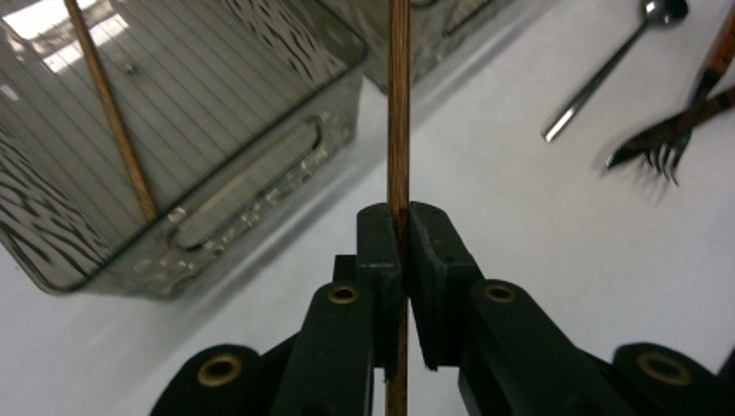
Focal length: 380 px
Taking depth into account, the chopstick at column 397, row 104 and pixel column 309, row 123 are 9.4 cm apart.
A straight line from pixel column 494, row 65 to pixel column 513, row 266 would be 14.0 cm long.
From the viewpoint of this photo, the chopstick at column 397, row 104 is 8.5 cm away.
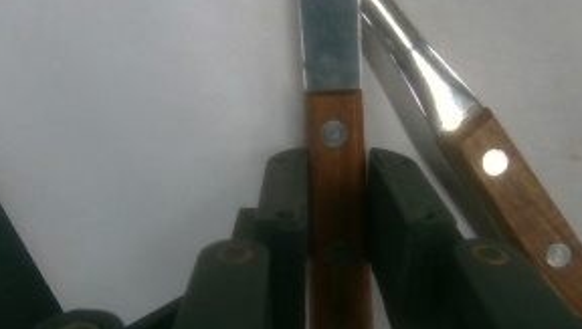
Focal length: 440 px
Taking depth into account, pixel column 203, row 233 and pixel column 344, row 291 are 4.2 cm apart.
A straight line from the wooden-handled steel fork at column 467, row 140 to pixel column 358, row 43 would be 3.5 cm long.
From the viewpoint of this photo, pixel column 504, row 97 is 11.1 cm away.
